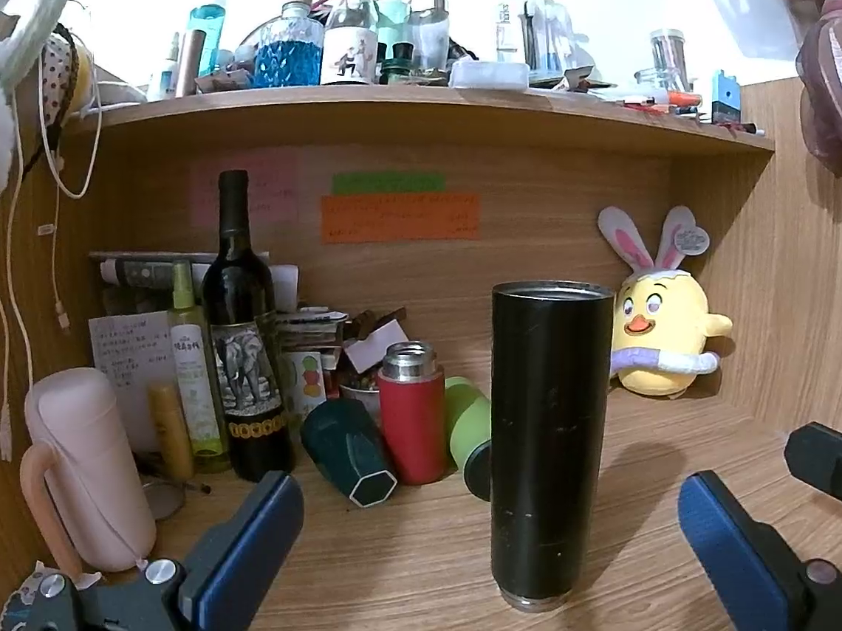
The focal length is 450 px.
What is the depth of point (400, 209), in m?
0.573
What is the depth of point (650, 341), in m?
0.590
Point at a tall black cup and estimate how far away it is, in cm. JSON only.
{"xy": [551, 330], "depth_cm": 19.5}
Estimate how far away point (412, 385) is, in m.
0.388
